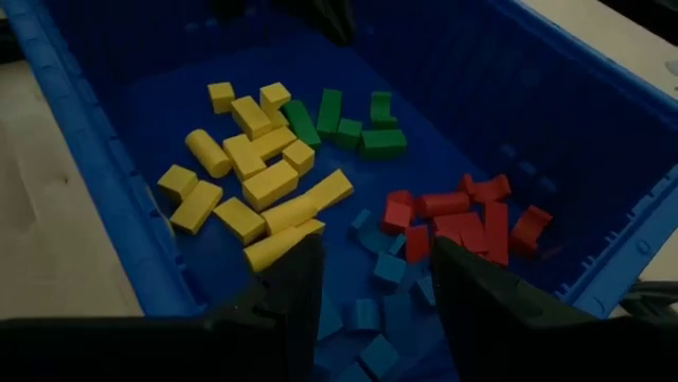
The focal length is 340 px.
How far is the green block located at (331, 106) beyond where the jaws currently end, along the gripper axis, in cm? 41.6 cm.
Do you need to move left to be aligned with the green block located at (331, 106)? Yes.
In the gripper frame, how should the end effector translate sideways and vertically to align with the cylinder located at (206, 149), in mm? Left by 176 mm; down by 41 mm.
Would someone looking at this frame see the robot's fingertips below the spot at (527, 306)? No.
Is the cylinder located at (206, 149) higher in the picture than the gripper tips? Yes.
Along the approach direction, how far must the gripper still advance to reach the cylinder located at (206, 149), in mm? 311 mm.
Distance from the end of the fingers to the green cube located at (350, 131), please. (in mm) 379 mm.
